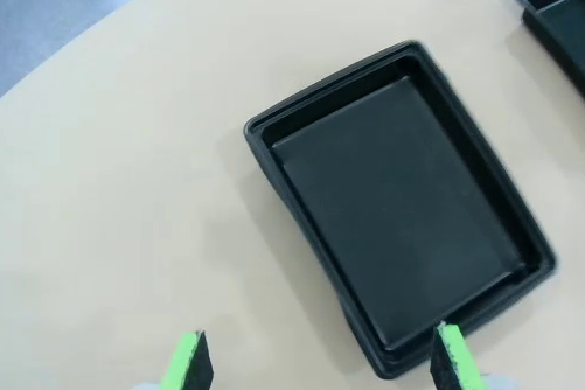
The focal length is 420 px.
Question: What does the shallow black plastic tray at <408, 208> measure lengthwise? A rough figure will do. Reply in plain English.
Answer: Roughly 19 centimeters.

